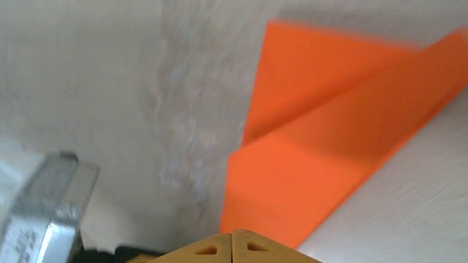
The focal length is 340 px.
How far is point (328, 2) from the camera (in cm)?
14.3
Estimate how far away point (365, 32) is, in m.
0.14
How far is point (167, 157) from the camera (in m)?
0.22
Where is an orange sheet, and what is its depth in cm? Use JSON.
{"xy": [340, 98], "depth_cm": 13.7}
